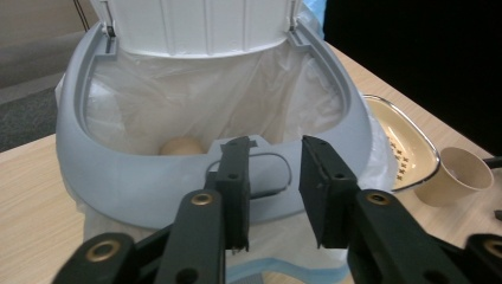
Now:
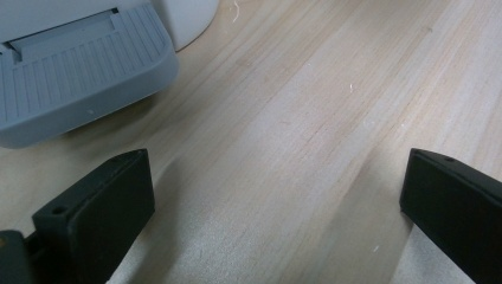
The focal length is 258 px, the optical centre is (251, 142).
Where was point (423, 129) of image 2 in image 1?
out of view
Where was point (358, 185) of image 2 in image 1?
out of view
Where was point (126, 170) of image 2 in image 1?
on the gripper
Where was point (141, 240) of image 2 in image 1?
out of view
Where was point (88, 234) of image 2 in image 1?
on the gripper
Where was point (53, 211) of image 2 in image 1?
on the gripper
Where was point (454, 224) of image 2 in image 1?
on the gripper
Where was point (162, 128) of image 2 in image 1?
out of view
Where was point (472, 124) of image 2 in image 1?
out of view
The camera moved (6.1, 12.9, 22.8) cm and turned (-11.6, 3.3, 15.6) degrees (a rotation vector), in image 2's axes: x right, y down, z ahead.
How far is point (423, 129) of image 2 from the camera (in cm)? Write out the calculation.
In image 1: out of view, so can't triangulate
Depth ~ 11.3 cm
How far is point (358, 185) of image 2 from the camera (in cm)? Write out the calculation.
In image 1: out of view, so can't triangulate
Depth ~ 10.2 cm
